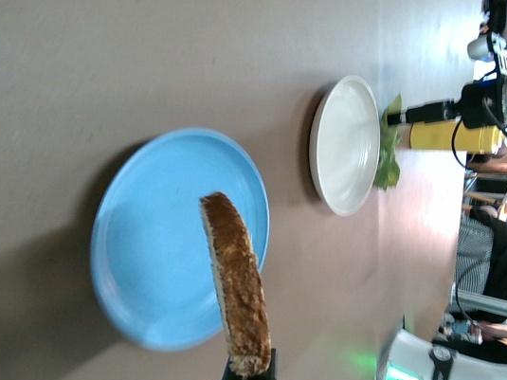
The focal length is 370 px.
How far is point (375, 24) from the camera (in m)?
0.626
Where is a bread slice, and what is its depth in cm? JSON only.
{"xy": [237, 277], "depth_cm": 13.1}
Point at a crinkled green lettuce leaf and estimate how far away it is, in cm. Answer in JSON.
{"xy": [389, 170], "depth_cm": 73.0}
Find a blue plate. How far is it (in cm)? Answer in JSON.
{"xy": [151, 258], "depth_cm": 33.0}
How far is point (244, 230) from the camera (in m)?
0.142
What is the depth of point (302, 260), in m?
0.552
